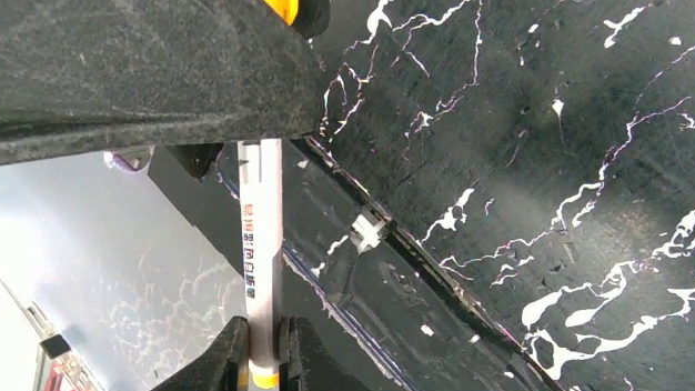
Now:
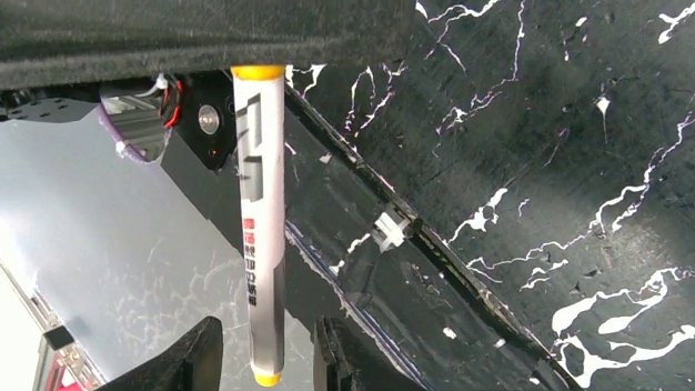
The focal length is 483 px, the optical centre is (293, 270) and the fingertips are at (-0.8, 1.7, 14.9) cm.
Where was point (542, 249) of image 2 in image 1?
[509, 246]
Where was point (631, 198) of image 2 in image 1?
[588, 195]
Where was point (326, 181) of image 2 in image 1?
[305, 186]
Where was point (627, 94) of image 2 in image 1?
[579, 96]
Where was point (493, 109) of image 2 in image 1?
[457, 113]
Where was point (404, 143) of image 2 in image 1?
[376, 148]
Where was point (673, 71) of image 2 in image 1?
[619, 74]
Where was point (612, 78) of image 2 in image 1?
[564, 81]
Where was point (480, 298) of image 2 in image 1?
[455, 295]
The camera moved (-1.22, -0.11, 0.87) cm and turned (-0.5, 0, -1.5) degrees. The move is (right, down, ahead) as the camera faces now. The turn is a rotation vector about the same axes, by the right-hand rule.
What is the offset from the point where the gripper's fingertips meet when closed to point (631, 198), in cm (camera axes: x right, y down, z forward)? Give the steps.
Match in image 1: (588, 195)
Lens distortion: small
Corrected for the turn = (588, 195) rotated by (0.5, 0, 1.5) degrees = (590, 198)
Shift in x = 590 - 631 = -41 px
Pixels from centre = 590 - 293 = 297 px
Depth = (focal length * move right - pixels from centre * move ahead) / shift = (483 * (-1.22) - 297 * 0.87) / (-41) = (-589.26 - 258.39) / (-41) = -847.65 / (-41) = 20.7 cm
Right of the camera: about 14.7 cm
Down from the camera: about -3.1 cm
From the fingertips = (right, down, depth) - fingertips = (14.7, -3.1, 20.7) - (-0.8, 1.7, 14.9) = (15.5, -4.8, 5.8) cm
Would closing now pinch that exact spot? no
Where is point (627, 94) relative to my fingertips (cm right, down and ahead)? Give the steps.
Match in image 1: (579, 96)
Lens distortion: small
Corrected for the turn = (579, 96) rotated by (0.5, 0, 1.5) degrees = (584, 99)
Shift in x = 584 - 627 = -43 px
Pixels from centre = 584 - 293 = 291 px
Depth = (focal length * move right - pixels from centre * move ahead) / shift = (483 * (-1.22) - 291 * 0.87) / (-43) = (-589.26 - 253.17) / (-43) = -842.43 / (-43) = 19.6 cm
Right of the camera: about 13.8 cm
Down from the camera: about -7.2 cm
From the fingertips = (right, down, depth) - fingertips = (13.8, -7.2, 19.6) - (-0.8, 1.7, 14.9) = (14.6, -8.9, 4.7) cm
Would closing now pinch that exact spot? no
